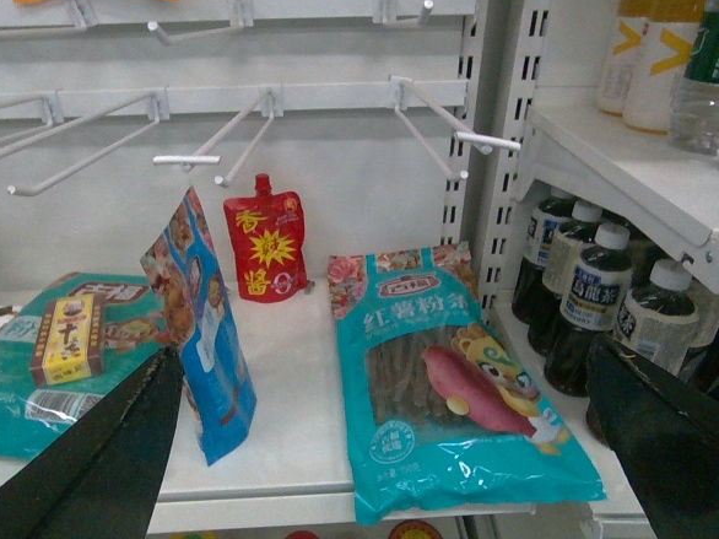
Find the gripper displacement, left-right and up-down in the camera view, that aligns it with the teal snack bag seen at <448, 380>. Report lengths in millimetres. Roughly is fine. 100 millimeters right, then 270 millimeters down
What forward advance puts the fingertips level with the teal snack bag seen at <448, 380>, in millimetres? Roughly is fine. 269 millimeters
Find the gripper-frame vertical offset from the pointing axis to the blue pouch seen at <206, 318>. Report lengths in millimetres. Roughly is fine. 193 millimeters down
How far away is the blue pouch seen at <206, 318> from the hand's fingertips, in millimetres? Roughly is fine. 350 millimeters
